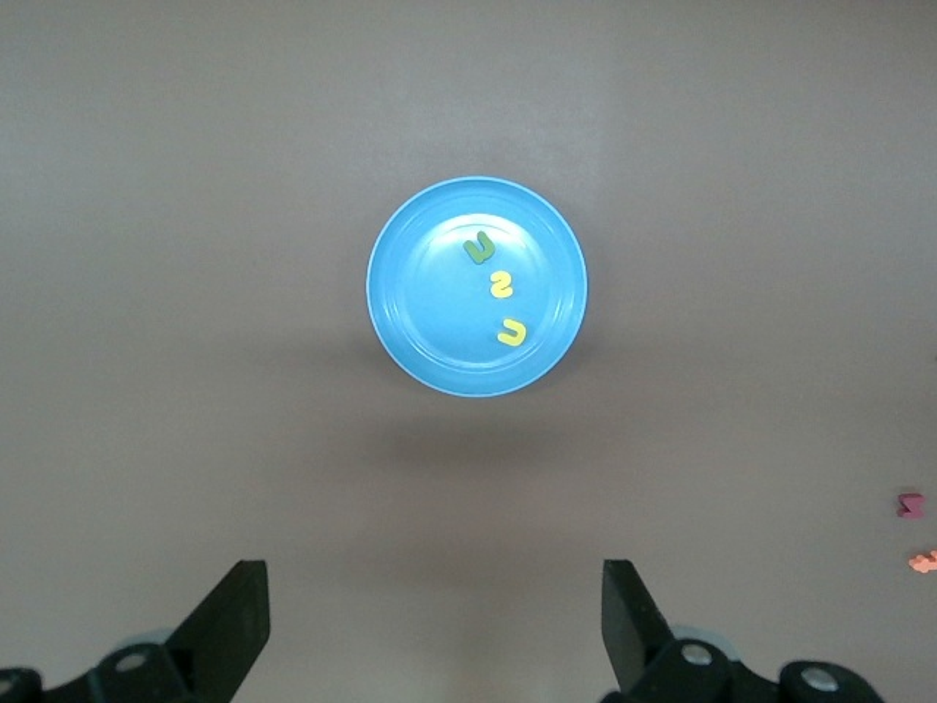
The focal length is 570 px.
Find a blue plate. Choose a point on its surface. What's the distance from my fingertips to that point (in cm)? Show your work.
Where the fingertips would meet: pixel (437, 572), depth ≈ 16.4 cm
Blue plate: pixel (476, 270), depth ≈ 52.1 cm
Forward = object depth - fingertip depth = 52.1 - 16.4 = 35.7 cm
Right of the fingertips ≈ 1.3 cm
Down from the fingertips ≈ -14.3 cm
Distance = √(forward² + right² + down²) = √(35.7² + 1.3² + (-14.3)²) = 38.5 cm
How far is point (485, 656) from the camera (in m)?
0.613
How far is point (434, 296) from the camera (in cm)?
52.5
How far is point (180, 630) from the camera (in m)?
0.116
